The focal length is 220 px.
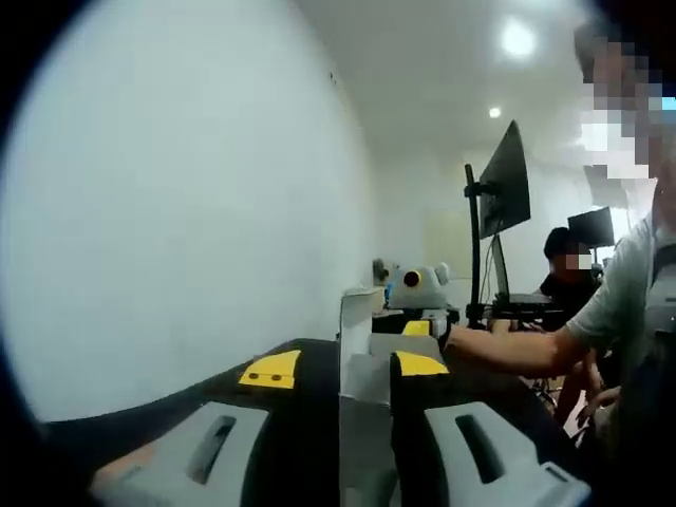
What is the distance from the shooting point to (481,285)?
1966 millimetres

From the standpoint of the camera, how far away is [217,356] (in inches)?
16.74

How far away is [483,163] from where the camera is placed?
1.990 m

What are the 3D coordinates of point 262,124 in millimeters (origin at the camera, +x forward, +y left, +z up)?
(590, 252, 412)

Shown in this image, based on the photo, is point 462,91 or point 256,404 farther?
point 462,91

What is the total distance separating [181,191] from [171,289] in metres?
0.196

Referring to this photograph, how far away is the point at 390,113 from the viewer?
173.7 cm

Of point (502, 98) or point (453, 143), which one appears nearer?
point (502, 98)

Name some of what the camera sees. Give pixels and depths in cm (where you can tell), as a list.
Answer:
- monitor [504, 182]: 64.0 cm
- white wall [189, 189]: 37.2 cm
- thin grey panel [356, 359]

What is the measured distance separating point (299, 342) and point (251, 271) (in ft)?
1.013

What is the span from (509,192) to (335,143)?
100.7 cm

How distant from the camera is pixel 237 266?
523 millimetres

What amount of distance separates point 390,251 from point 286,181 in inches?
68.77

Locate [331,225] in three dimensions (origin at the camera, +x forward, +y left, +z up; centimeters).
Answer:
(115.6, 5.6, 14.8)

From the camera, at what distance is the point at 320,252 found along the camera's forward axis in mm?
1025

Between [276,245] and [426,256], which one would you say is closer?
[276,245]

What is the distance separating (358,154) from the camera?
174.0 centimetres

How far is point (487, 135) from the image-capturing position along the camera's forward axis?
180.2 cm
